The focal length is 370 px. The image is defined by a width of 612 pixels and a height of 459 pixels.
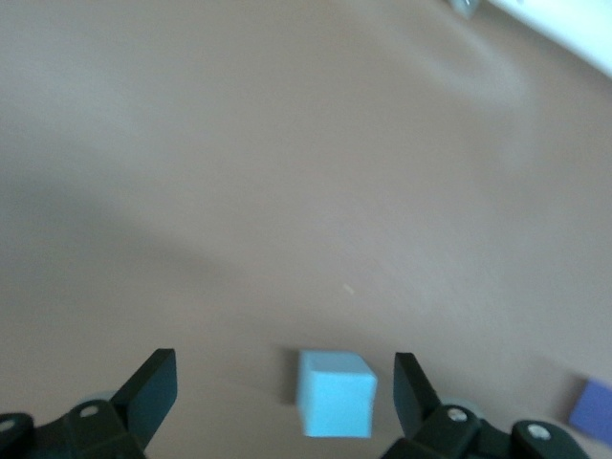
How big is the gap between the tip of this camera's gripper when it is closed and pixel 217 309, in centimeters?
21.8

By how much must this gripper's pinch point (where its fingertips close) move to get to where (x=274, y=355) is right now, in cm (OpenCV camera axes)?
(-2.4, 6.1, 21.2)

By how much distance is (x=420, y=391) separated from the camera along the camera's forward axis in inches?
4.74

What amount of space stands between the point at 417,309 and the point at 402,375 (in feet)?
0.899

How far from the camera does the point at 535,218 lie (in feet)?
1.361

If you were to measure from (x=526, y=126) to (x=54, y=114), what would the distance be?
483mm

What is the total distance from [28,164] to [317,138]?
27.2cm

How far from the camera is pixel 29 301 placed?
341 millimetres

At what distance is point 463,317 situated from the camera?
405 millimetres

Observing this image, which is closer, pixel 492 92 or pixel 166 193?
pixel 166 193

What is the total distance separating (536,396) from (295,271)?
316mm

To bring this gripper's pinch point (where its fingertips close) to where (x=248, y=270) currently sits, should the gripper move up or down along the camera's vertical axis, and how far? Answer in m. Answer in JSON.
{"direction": "up", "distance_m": 0.026}

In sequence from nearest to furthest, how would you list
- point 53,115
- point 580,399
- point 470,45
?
1. point 53,115
2. point 470,45
3. point 580,399

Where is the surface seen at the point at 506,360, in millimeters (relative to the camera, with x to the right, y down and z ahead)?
(222, 142, 414)

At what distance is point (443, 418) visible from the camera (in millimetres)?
104

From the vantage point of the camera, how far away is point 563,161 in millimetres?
418

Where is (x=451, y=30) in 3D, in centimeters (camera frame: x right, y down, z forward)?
(15.3, -21.8, 39.3)

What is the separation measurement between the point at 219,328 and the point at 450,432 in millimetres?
301

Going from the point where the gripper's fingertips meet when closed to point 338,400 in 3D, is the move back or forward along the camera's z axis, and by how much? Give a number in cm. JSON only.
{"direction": "forward", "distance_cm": 15.8}

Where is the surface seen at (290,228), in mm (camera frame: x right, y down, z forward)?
(-19, -6, 374)

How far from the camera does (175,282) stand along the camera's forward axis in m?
0.360

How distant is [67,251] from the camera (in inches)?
13.56

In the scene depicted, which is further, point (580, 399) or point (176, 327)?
point (580, 399)

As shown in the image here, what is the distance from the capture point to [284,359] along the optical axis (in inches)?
14.85

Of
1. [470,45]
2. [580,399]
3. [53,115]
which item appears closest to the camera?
[53,115]

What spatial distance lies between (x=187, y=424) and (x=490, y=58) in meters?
0.497
